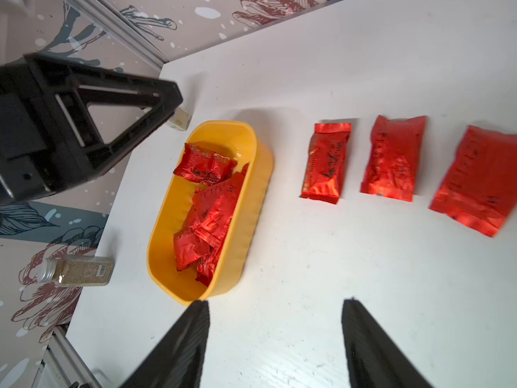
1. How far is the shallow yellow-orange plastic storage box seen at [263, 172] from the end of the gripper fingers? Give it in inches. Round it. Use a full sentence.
From the end effector fingertips to the shallow yellow-orange plastic storage box seen at [263, 172] it is 10 in.
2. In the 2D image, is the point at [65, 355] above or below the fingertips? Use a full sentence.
In the 2D image, the point at [65, 355] is below the fingertips.
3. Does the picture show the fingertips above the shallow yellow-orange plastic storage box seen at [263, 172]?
No.
